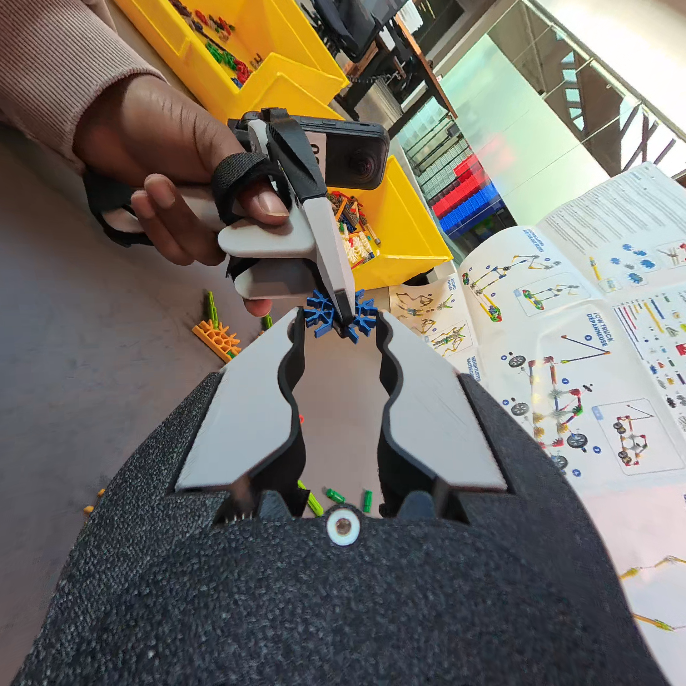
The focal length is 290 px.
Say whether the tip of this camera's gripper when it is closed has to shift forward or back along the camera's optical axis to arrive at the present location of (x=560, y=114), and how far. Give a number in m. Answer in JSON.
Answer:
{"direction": "forward", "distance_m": 3.564}

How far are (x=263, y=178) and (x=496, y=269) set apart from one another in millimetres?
391

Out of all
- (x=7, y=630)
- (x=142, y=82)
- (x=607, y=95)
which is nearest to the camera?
(x=7, y=630)

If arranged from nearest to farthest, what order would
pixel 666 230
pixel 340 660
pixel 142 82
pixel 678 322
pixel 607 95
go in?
1. pixel 340 660
2. pixel 142 82
3. pixel 678 322
4. pixel 666 230
5. pixel 607 95

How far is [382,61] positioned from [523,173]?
2.22 m

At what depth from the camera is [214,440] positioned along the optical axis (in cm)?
7.2

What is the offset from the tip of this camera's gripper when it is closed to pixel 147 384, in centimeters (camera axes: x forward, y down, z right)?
(2.6, 4.0, -12.2)

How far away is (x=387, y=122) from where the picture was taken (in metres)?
4.48

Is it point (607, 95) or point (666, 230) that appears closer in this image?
point (666, 230)

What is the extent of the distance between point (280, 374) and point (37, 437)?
0.14 metres

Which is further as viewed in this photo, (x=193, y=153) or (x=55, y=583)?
(x=193, y=153)

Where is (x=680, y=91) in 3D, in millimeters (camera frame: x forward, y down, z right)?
(2820, -2463, 3306)

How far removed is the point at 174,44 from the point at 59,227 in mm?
267

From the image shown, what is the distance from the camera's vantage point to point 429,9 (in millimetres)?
4982

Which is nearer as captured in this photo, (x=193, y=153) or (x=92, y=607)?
(x=92, y=607)

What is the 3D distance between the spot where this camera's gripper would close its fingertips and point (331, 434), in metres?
0.15

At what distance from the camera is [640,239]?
1.131ft

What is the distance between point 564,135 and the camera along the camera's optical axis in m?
3.54

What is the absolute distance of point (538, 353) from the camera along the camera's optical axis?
337 mm

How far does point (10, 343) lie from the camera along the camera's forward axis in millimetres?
144

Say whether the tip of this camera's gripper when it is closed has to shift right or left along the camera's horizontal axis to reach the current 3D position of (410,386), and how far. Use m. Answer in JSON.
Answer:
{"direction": "right", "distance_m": 0.021}

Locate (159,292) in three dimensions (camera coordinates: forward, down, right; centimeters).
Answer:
(20.8, -3.6, -13.3)

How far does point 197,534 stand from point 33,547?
13.5cm

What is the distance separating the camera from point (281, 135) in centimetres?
15.0

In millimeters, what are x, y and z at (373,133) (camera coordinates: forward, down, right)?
(213, -155, 22)

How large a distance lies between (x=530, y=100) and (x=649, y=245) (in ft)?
17.11

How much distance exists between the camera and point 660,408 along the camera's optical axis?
0.926ft
